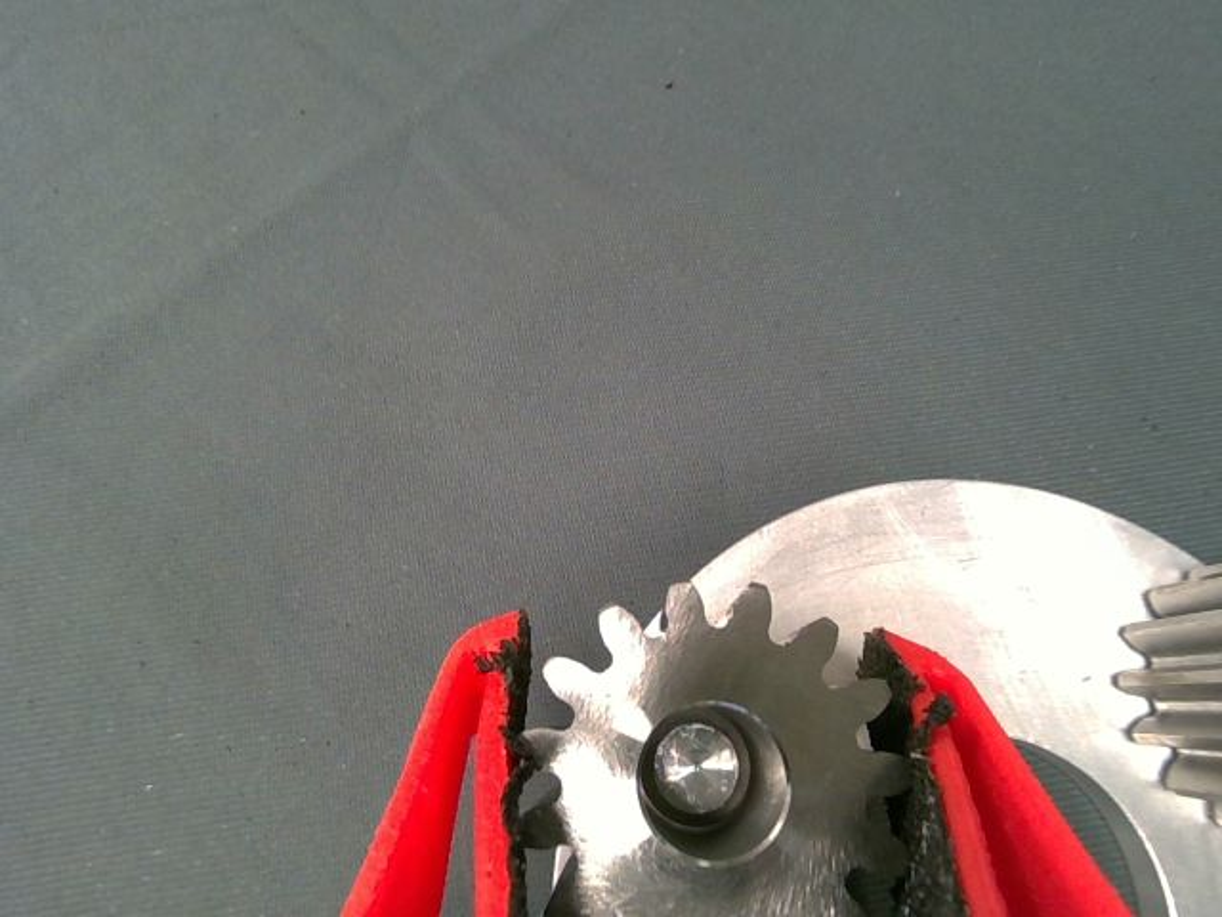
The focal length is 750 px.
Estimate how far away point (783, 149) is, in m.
0.158
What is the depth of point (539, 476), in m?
0.137
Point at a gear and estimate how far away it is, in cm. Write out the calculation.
Position in the image: (778, 839)
Edge pixels: (531, 750), (865, 750)
Size in the image = 865 - 531 = 334 px
Real size ~ 3.5 cm
Distance = focal length * real size / size in the image = 750 * 3.5 / 334 = 7.9 cm
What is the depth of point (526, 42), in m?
0.167
